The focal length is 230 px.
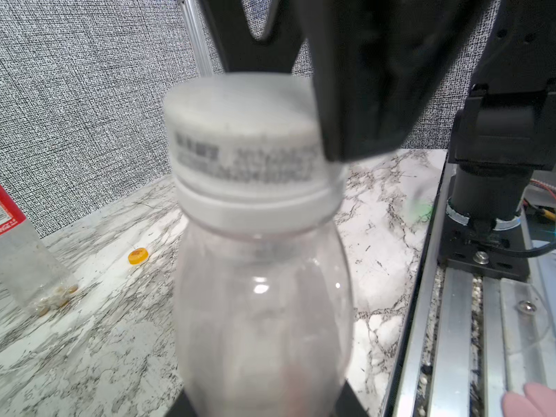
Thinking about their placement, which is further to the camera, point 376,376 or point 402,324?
point 402,324

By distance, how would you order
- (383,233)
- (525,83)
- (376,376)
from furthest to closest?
(383,233) > (525,83) > (376,376)

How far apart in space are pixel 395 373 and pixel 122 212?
56.5cm

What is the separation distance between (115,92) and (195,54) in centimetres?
30.8

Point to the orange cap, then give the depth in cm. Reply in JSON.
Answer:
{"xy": [138, 256], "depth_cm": 36.4}

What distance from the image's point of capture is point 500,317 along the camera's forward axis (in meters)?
0.216

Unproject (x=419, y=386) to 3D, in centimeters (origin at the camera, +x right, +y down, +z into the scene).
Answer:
(10.9, 13.0, 18.6)

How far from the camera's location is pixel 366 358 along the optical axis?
0.666 ft

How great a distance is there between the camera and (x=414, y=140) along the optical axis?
23.01 inches

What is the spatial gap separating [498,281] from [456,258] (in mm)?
37

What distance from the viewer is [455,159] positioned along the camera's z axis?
28.1cm

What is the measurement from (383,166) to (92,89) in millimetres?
721

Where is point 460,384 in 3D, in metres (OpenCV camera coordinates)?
(0.135, 0.123, 0.180)

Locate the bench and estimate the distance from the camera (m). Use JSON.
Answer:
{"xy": [30, 343], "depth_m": 0.260}

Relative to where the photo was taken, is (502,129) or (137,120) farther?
(137,120)

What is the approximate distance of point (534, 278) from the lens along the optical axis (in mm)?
240

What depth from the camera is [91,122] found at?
1.911 feet

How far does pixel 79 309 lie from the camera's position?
0.293m

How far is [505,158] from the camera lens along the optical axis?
24.5cm
